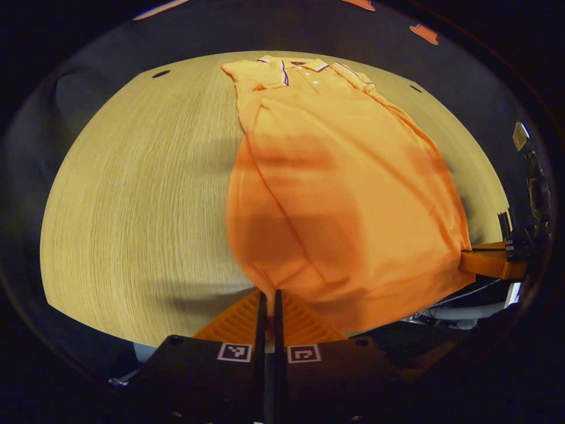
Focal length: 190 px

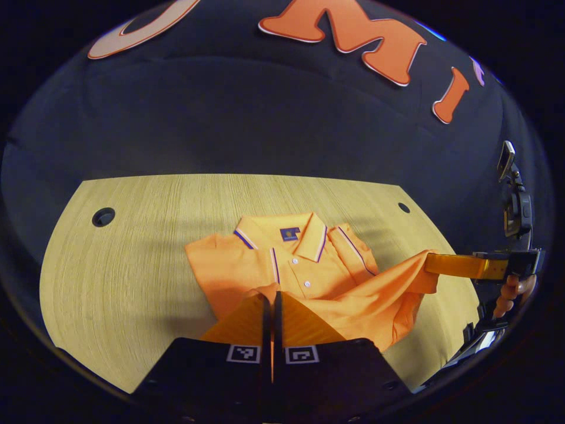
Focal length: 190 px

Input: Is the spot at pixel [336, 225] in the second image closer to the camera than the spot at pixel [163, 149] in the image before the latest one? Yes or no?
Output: No.
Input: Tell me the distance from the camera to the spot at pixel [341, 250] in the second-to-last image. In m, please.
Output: 0.155 meters.
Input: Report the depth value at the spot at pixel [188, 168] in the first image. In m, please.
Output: 0.187 meters.
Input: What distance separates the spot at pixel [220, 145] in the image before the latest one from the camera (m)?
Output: 0.202 meters.
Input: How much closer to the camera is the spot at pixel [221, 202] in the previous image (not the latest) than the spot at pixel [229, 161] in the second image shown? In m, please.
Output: 0.241 meters.
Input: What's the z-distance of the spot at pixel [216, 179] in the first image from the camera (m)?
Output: 0.184 meters.
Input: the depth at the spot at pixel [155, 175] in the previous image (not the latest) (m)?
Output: 0.180 meters.
